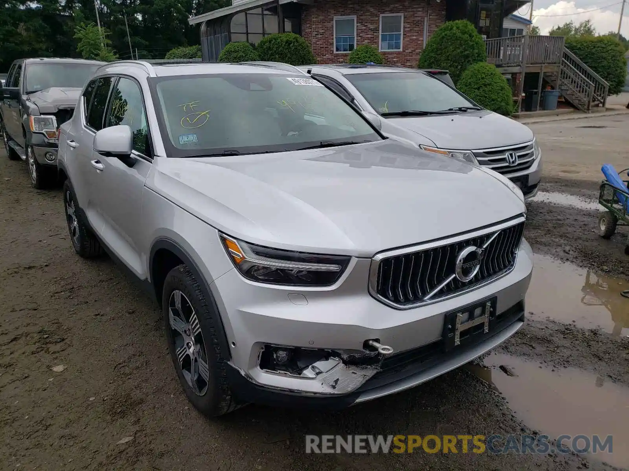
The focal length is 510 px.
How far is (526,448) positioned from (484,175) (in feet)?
4.95

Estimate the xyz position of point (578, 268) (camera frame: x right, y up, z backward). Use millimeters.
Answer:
(2509, -312, -4832)

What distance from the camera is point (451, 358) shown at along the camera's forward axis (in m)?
2.46

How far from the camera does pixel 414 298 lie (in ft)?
7.60

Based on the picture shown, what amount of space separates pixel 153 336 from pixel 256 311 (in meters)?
1.84

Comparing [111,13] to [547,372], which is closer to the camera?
[547,372]

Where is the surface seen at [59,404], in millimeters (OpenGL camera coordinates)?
(-1474, -980, -2939)

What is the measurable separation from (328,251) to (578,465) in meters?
1.64

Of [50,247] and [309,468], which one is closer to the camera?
[309,468]

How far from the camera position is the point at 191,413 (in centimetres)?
283

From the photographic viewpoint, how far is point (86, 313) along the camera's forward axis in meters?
4.07

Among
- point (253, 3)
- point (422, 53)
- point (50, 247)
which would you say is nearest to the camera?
point (50, 247)

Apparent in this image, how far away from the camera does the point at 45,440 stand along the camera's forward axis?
2654mm

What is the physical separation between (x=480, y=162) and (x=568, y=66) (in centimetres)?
1797

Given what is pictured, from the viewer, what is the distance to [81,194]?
4438 mm

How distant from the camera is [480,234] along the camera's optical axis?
247 cm

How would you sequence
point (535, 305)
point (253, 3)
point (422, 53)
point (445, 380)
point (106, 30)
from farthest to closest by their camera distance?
point (106, 30) > point (253, 3) > point (422, 53) > point (535, 305) > point (445, 380)

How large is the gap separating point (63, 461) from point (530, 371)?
2716 mm

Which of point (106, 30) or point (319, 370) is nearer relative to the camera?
point (319, 370)

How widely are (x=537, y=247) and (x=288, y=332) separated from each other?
4068 mm

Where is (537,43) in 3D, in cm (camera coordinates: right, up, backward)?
(845, 728, -1923)

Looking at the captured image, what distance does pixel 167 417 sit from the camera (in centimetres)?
281

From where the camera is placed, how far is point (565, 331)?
3701mm
